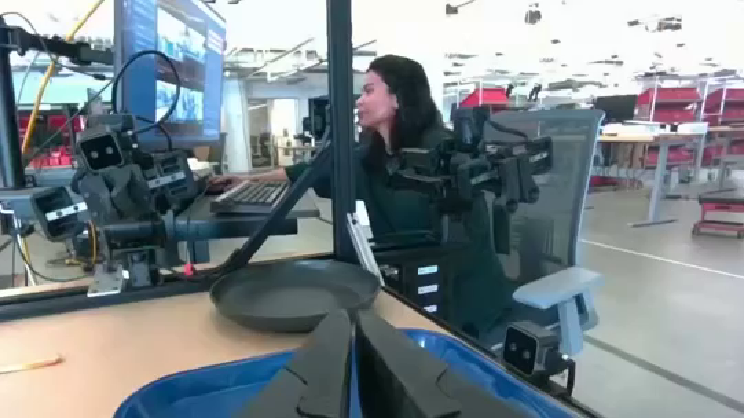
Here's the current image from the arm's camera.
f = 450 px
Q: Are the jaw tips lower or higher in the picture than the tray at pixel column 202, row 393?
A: Higher
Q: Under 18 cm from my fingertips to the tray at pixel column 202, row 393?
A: No
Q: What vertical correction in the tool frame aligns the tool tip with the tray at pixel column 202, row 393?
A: Down: 24.6 cm
